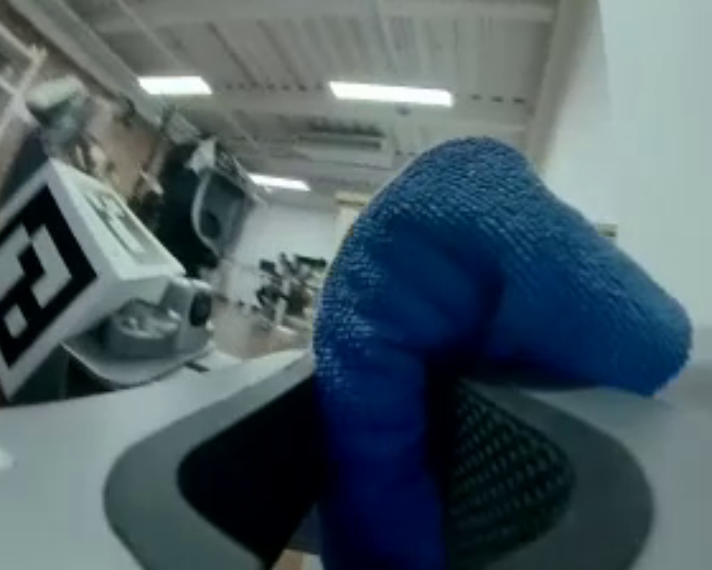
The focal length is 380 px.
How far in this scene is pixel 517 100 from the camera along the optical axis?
3.272 metres

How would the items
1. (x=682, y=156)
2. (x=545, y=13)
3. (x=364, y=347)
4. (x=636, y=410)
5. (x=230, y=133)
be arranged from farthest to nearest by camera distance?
1. (x=230, y=133)
2. (x=545, y=13)
3. (x=682, y=156)
4. (x=364, y=347)
5. (x=636, y=410)

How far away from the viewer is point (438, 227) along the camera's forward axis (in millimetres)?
89

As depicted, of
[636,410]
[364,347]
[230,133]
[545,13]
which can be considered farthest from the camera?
[230,133]

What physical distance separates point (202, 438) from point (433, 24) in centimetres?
328.8

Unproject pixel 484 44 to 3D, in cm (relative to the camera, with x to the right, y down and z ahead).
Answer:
(105.9, -193.0, 263.1)

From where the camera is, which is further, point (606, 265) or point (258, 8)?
point (258, 8)

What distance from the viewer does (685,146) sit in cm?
40.1

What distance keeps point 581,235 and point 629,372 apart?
34 mm

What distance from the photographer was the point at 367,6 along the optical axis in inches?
91.90

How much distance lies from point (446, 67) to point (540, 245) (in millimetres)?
3613

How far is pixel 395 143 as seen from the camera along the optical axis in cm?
424.2

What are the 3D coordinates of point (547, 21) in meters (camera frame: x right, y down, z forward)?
(1.370, -1.792, 2.087)

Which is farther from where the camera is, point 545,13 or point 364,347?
point 545,13

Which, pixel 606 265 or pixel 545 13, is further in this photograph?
pixel 545 13

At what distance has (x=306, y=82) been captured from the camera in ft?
12.169

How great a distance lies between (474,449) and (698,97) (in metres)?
0.558

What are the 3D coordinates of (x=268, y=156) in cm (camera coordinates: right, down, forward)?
(-109.8, -152.4, 450.0)

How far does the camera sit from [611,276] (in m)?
0.083

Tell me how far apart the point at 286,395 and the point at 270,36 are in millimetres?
3853

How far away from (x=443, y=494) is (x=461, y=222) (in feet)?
0.253

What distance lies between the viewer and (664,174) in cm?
47.1

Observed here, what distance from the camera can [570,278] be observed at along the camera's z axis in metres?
0.083
